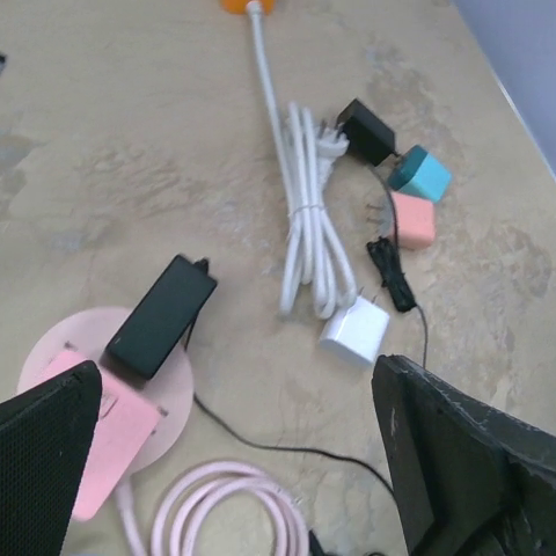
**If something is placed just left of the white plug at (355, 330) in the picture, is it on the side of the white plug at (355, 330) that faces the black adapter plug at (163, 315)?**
Yes.

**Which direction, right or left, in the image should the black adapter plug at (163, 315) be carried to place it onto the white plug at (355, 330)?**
Right.

